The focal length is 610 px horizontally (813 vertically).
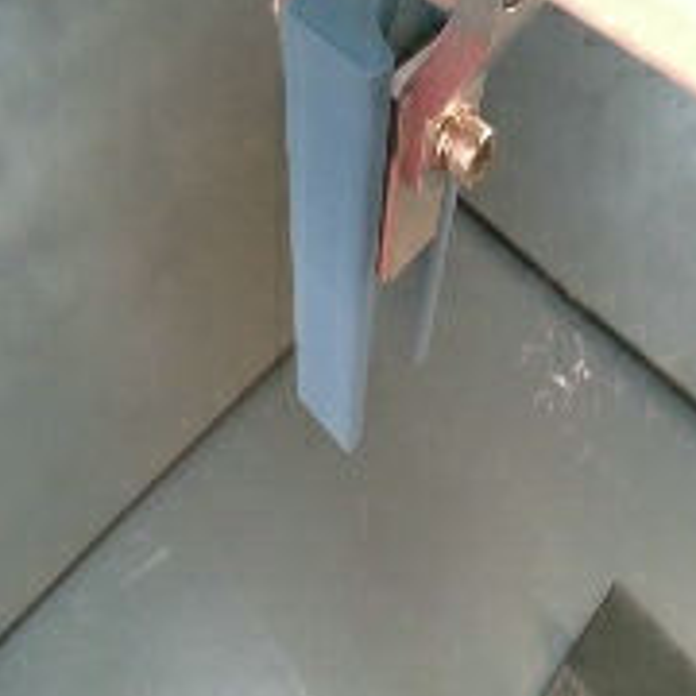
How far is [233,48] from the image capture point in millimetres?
353

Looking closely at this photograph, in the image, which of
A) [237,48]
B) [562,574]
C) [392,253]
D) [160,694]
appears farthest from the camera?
[237,48]

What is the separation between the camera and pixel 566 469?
0.358 metres

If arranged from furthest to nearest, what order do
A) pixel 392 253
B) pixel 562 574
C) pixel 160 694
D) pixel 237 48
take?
pixel 237 48 → pixel 562 574 → pixel 160 694 → pixel 392 253

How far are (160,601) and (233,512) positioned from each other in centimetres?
5.3

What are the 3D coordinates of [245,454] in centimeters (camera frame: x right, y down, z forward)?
(-6.2, 4.8, 36.6)

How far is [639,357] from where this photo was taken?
0.387 metres

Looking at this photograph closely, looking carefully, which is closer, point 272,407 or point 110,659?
point 110,659

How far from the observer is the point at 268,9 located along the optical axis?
0.362 metres

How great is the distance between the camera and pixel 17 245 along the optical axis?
0.304m

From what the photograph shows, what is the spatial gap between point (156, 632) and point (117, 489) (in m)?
0.064

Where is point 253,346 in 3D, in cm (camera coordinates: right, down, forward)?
(-5.9, -0.1, 37.6)

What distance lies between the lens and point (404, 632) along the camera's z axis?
1.052 feet

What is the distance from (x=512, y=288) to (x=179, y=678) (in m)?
0.275

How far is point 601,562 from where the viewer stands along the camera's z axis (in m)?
0.335

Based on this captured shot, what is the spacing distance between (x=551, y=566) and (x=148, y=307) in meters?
0.248

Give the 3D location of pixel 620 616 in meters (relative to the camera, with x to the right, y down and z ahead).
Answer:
(0.128, 0.095, 0.291)

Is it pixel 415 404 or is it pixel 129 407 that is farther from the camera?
pixel 415 404

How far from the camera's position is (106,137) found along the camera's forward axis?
12.65 inches

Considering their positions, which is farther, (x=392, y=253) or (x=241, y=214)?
(x=241, y=214)

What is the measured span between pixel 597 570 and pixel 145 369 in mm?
264

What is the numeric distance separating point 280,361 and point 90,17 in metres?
0.185

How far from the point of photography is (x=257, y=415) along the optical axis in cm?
37.7
